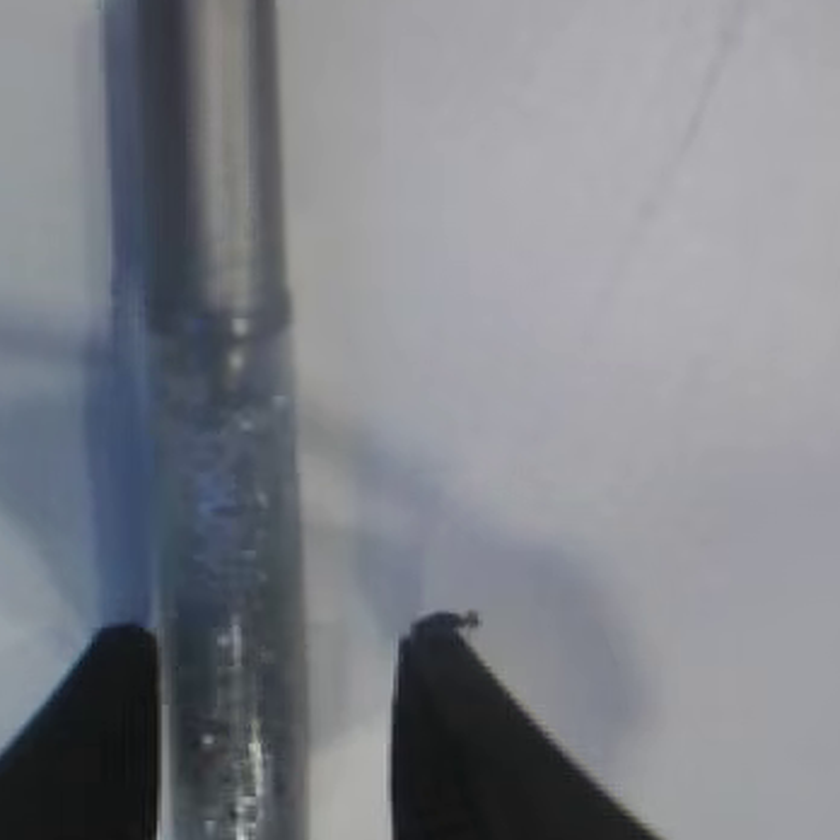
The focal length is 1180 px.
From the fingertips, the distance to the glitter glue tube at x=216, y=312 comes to 42 millimeters.
